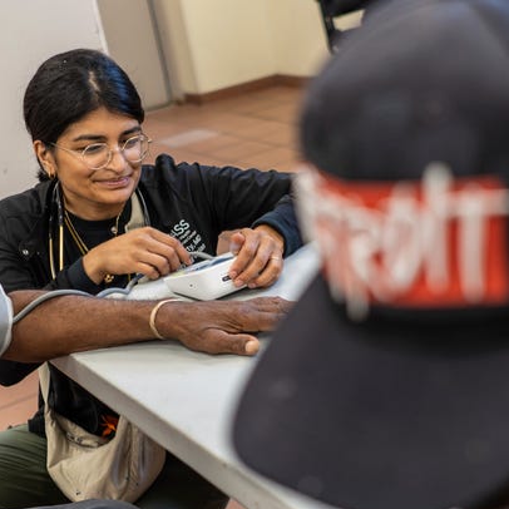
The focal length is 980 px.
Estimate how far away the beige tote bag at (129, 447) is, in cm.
156.0
